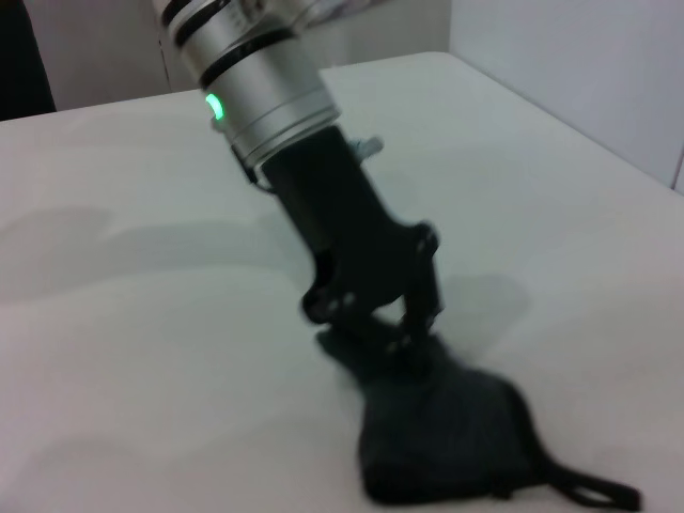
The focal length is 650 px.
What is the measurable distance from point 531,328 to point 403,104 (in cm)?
35.4

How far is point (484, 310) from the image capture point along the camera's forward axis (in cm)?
42.1

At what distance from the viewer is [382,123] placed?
65.0 cm

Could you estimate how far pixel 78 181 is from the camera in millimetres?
567

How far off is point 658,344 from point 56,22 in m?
1.465

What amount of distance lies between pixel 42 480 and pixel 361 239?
20.0 centimetres

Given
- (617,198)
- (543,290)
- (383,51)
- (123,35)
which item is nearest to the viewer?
(543,290)

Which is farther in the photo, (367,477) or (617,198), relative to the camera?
(617,198)

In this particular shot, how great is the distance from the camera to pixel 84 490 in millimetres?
321

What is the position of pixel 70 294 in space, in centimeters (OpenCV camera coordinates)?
(-19.0, 2.4, 44.3)

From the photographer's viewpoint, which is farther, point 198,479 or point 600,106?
point 600,106

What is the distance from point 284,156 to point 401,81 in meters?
0.473

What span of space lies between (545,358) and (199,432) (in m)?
0.203

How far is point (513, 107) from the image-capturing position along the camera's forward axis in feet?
2.205

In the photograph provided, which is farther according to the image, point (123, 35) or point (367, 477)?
point (123, 35)

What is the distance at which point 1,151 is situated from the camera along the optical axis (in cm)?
61.4

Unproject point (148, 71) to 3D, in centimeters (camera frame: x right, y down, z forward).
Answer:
(-48.9, -45.6, 158.7)

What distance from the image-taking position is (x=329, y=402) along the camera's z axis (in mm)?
362

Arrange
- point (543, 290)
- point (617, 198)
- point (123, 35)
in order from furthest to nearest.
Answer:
1. point (123, 35)
2. point (617, 198)
3. point (543, 290)

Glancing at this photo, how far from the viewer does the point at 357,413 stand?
35.5 cm

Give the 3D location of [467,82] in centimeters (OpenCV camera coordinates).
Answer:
(13.2, -19.7, 72.7)

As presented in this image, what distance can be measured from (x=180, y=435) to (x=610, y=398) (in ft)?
0.774

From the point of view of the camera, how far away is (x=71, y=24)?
4.811 ft
